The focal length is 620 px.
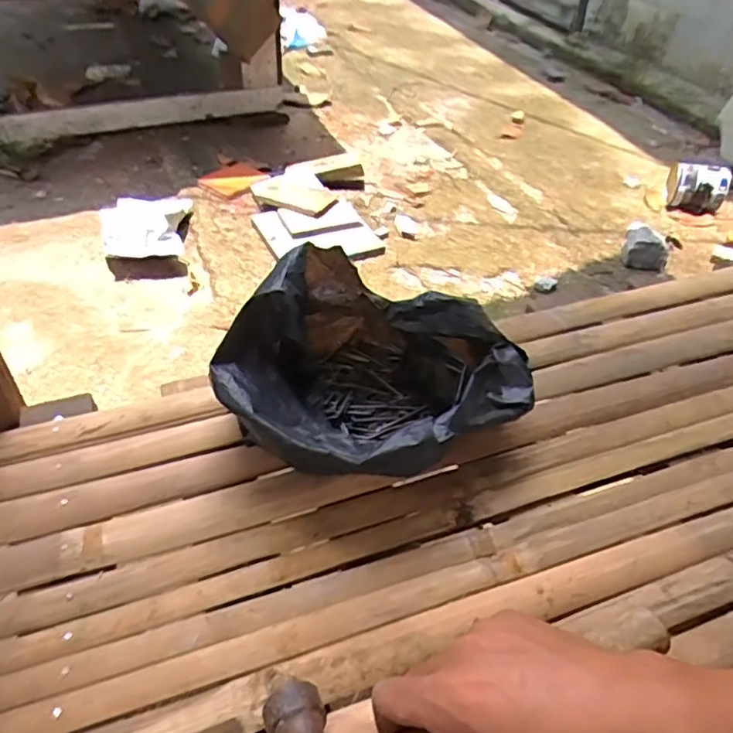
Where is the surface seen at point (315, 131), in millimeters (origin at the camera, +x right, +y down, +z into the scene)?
(-149, -690, 1810)

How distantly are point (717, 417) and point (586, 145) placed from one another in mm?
1709

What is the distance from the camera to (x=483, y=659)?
28.6cm

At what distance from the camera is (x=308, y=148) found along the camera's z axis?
1.745m

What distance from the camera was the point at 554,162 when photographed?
1.818 meters

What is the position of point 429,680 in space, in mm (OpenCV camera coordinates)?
(29, 145, 285)

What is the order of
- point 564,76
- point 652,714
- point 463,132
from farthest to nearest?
point 564,76, point 463,132, point 652,714

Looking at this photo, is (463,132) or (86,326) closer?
(86,326)

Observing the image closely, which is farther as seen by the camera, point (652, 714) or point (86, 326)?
point (86, 326)

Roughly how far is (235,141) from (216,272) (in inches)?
22.71

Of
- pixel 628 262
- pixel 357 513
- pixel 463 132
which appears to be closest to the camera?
pixel 357 513

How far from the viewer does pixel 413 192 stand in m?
1.605

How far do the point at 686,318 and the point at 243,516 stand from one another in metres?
0.449

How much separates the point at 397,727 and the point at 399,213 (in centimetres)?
136.6

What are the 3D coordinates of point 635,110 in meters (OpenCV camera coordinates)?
(0.968, -0.921, 2.219)

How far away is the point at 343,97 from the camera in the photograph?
192.3 cm

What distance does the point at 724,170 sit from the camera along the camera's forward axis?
193.3cm

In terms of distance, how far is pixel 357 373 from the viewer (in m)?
0.477

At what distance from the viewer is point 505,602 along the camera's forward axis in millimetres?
376

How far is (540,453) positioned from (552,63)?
2.224m

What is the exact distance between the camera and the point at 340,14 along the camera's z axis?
2.293m

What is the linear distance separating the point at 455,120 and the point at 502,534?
1739 mm

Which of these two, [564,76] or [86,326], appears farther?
[564,76]
